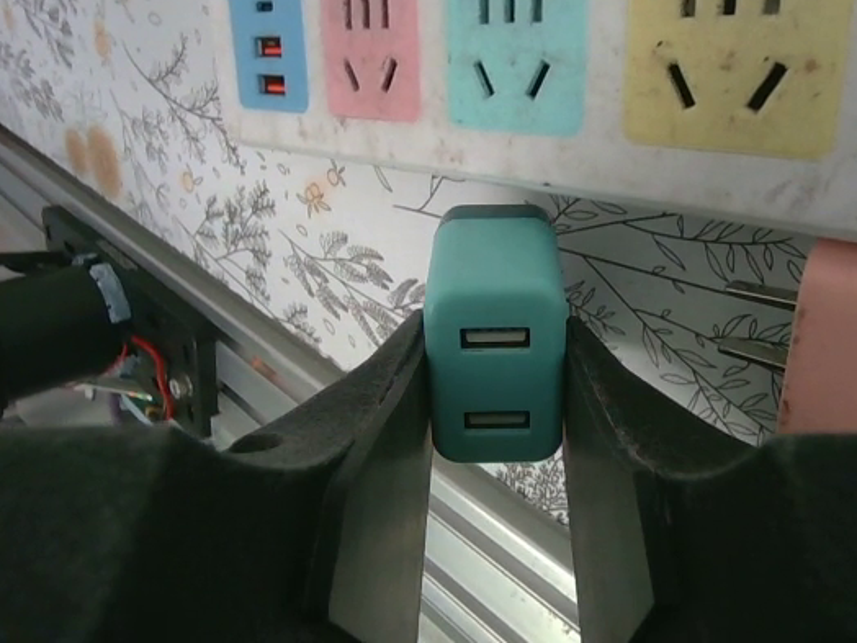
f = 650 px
How should the gripper move sideways to line up with the white power strip: to the left or to the right?
Answer:
right
If you use the teal plug as a reference, is the white power strip on the left or the right in the photo?
Answer:
right
With respect to the teal plug, does the white power strip appear down or up in the frame?
Answer:
up
